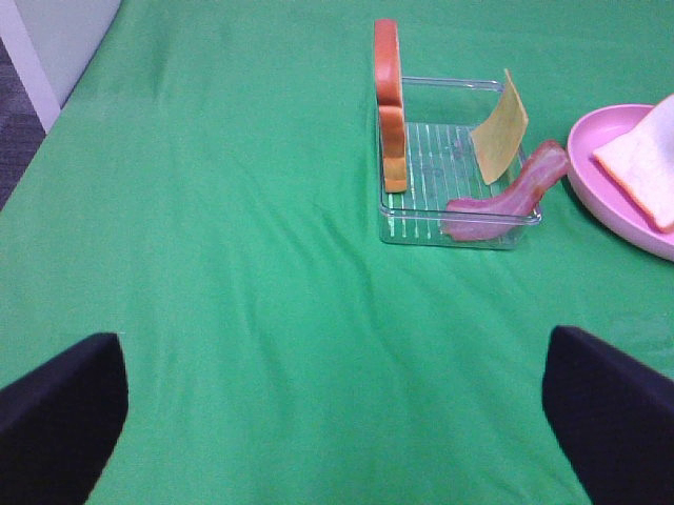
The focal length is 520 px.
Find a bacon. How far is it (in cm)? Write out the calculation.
Pixel: (549, 163)
Edge pixels: (450, 234), (567, 160)
Apparent size = √((567 - 450)² + (234 - 160)²) = 138 px
True size ≈ 11.1 cm
Distance from the camera = focal length · true size / apparent size = 520 · 11.1 / 138 = 41.8 cm
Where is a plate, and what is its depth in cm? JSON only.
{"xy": [602, 125], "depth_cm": 56.0}
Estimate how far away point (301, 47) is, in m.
0.664
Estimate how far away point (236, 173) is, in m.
0.512
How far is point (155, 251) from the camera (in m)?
0.445
